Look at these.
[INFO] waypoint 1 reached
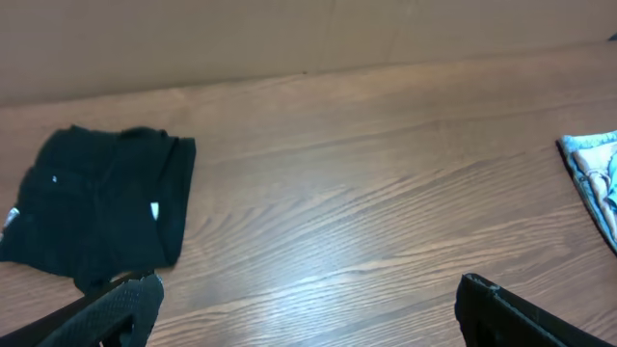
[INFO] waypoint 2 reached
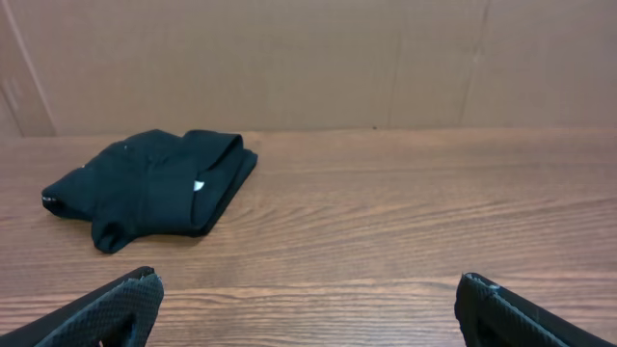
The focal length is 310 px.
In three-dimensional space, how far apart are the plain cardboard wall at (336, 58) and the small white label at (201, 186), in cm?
Approximately 33.5 centimeters.
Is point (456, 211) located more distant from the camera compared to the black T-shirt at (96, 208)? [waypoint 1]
yes
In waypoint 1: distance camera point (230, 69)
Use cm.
That's 56.4 centimeters.
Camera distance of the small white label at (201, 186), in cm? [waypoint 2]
Somewhere near 39.8 centimeters.
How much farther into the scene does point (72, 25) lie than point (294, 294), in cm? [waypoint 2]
24.1 centimeters farther.
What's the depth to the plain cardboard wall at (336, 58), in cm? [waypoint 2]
Roughly 56.2 centimeters.
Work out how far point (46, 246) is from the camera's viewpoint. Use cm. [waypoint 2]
Maybe 34.4 centimeters.
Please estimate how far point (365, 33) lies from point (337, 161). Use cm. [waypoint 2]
23.4 centimeters or so.
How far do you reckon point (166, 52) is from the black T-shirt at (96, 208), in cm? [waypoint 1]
Approximately 26.4 centimeters.
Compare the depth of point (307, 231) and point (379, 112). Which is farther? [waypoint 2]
That's point (379, 112).
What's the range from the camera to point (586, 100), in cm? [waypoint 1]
It's about 70.2 centimeters away.
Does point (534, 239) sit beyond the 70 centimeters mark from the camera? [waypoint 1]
no
